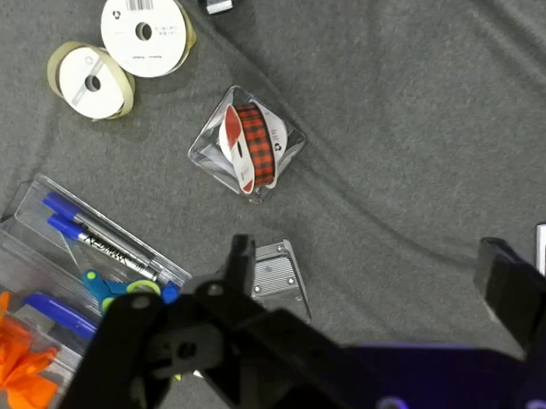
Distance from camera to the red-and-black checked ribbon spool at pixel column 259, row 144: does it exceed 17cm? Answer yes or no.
yes

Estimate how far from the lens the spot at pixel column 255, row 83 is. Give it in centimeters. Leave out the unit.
50.7

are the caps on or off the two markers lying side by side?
caps on

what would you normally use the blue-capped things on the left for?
they're markers, used for writing or drawing.

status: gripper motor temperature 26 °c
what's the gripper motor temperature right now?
the gripper motor is at 26 °c.

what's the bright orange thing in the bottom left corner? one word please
bow

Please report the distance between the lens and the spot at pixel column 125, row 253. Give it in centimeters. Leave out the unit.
58.1

